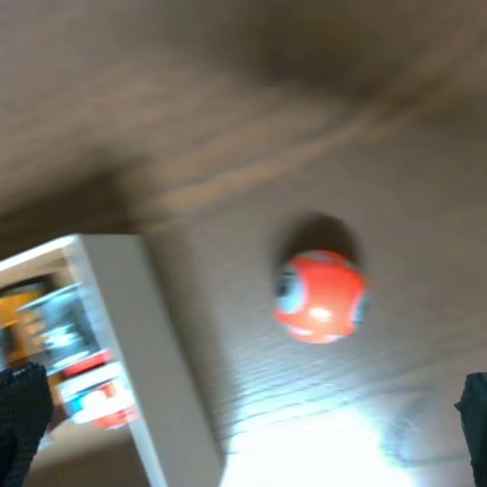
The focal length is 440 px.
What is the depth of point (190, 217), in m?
0.323
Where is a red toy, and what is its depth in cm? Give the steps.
Position in the image: (323, 284)
Edges: (313, 343), (331, 251)
Size in the image = sqrt((331 - 313)^2 + (343 - 251)^2) = 94 px
Real size: about 5.7 cm
Distance from the camera = focal length * real size / size in the image = 440 * 5.7 / 94 = 26.7 cm
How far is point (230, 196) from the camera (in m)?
0.319
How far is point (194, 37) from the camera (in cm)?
32.2
